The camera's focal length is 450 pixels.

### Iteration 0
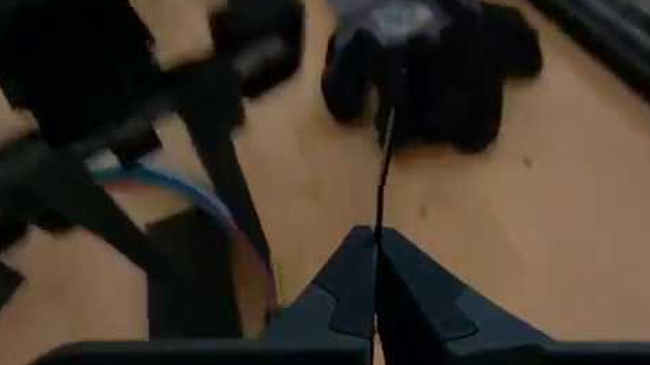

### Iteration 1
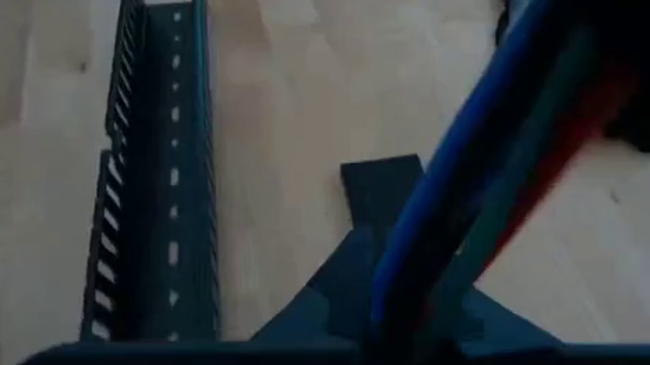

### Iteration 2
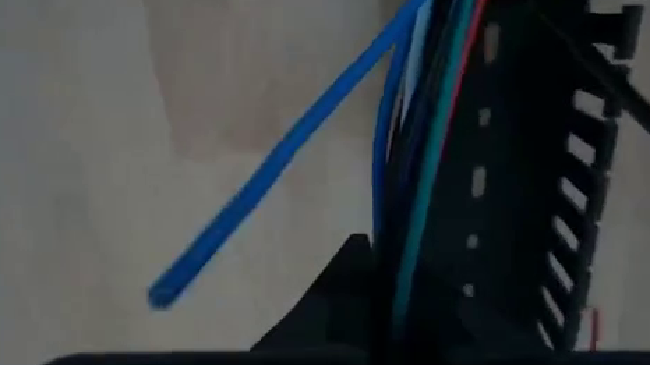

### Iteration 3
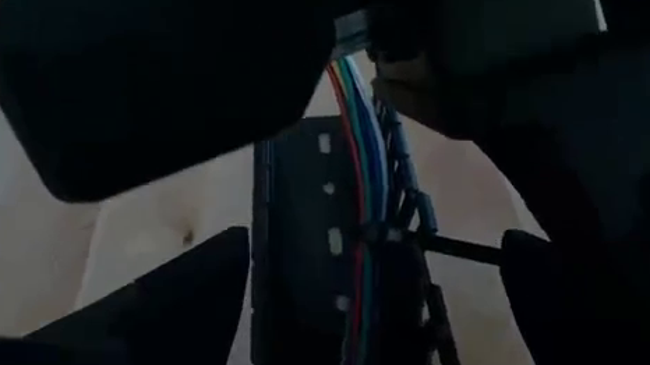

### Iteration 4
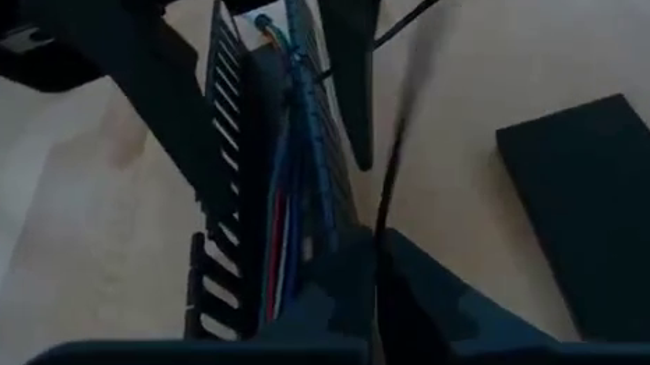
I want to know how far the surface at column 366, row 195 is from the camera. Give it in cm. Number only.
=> 21.3
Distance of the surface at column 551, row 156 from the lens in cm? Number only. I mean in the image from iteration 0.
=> 29.0
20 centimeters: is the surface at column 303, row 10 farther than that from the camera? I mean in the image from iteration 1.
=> Yes
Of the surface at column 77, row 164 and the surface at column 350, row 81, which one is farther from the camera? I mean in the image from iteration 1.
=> surface at column 350, row 81
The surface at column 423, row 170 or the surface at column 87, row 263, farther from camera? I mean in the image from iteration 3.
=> surface at column 423, row 170
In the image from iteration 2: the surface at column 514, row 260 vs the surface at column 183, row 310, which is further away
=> surface at column 183, row 310
